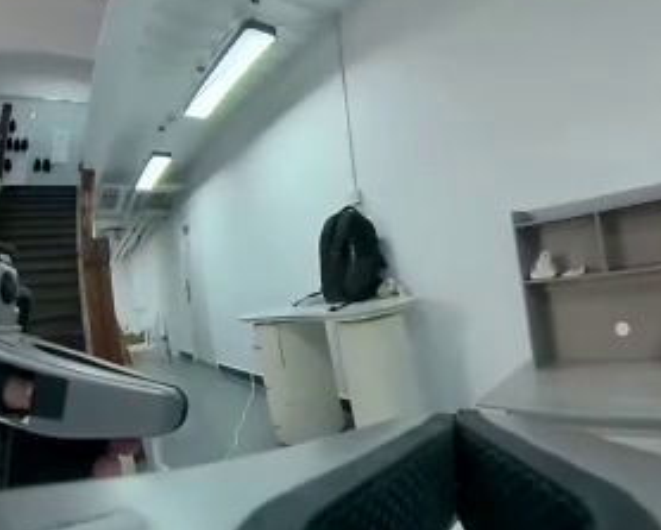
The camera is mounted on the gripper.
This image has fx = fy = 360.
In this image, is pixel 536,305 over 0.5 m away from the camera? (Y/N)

Y

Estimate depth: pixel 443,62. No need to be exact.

1.5 m

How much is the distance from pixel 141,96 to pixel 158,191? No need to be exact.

2.0 m

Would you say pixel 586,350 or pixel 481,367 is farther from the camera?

Pixel 481,367

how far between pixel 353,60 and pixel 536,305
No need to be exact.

1.8 m

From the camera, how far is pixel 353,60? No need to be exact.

2.0 m

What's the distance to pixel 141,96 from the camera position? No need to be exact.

2.9 m

